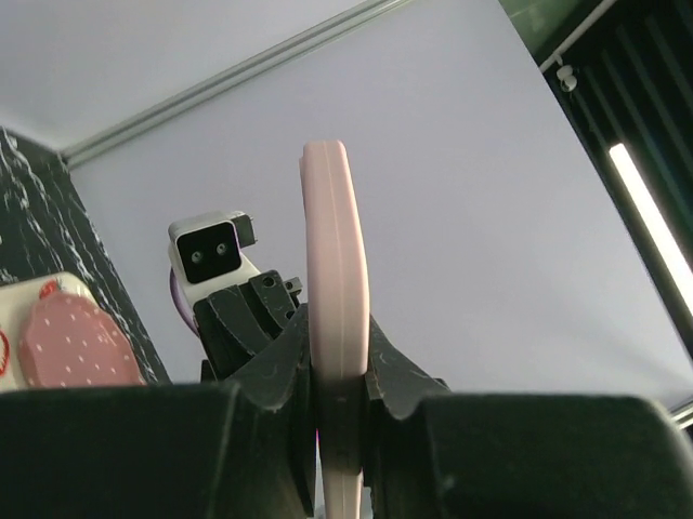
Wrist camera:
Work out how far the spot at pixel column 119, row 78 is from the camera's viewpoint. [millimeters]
730 millimeters from the camera.

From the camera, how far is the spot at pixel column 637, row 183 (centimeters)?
Approximately 219.3 centimeters.

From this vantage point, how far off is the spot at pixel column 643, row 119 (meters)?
Somewhere near 2.005 meters.

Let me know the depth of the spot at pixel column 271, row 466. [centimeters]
Around 5.6 centimeters.

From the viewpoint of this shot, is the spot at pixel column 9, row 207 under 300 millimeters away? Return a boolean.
false

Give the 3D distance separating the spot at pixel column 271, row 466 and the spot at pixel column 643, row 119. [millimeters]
It comes to 2523 millimeters.

